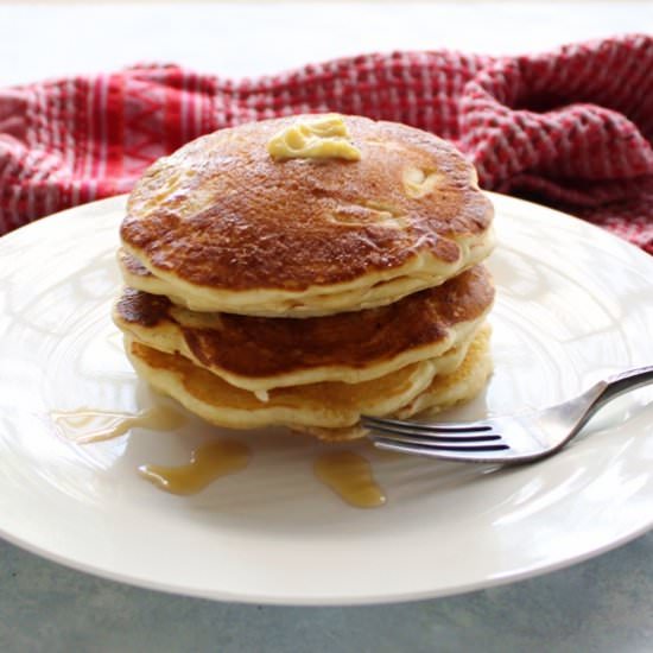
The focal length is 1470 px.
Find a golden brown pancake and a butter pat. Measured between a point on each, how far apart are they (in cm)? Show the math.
Golden brown pancake: at (314, 337), depth ≈ 48.4 cm
Butter pat: at (315, 140), depth ≈ 51.4 cm
Gap in the image plane ≈ 6.9 cm
Depth gap = 51.4 - 48.4 = 3.0 cm
Distance = sqrt(gap in the image plane^2 + depth gap^2) = sqrt(6.9^2 + 3.0^2) = 7.5 cm
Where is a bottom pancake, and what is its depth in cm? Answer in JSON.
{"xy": [318, 400], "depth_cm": 48.5}
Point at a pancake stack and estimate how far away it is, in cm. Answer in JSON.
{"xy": [310, 274], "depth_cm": 46.7}
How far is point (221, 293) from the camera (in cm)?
46.9
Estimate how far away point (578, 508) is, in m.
0.448
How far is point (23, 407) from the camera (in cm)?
50.1
